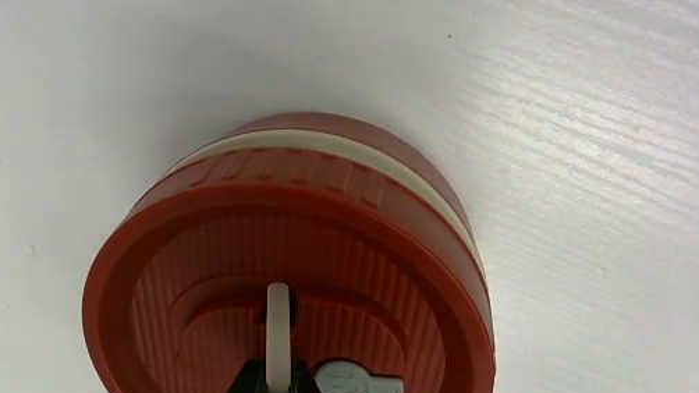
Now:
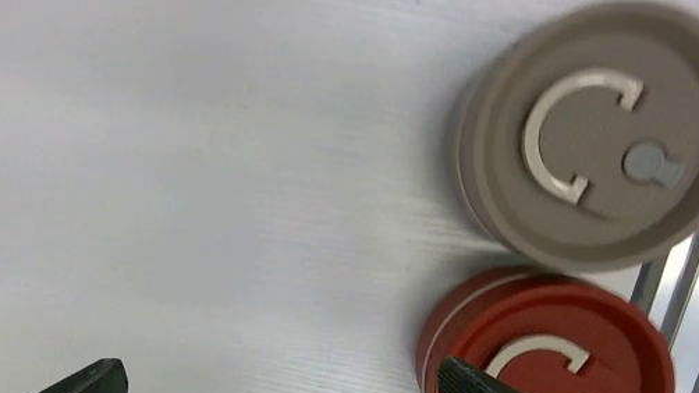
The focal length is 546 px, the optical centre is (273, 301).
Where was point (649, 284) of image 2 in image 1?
out of view
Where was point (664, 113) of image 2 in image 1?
out of view
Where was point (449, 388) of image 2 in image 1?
on the gripper
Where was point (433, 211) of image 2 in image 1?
out of view
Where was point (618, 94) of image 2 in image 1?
out of view
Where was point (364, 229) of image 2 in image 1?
out of view
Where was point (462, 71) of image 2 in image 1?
out of view
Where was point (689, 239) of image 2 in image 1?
out of view
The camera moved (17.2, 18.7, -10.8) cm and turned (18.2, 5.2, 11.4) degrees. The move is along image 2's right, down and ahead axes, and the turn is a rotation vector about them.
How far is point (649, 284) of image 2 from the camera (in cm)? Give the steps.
In image 1: out of view, so can't triangulate
Depth by eye ≈ 30.8 cm
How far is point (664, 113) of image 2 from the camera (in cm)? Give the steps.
In image 1: out of view, so can't triangulate
Depth by eye ≈ 23.1 cm
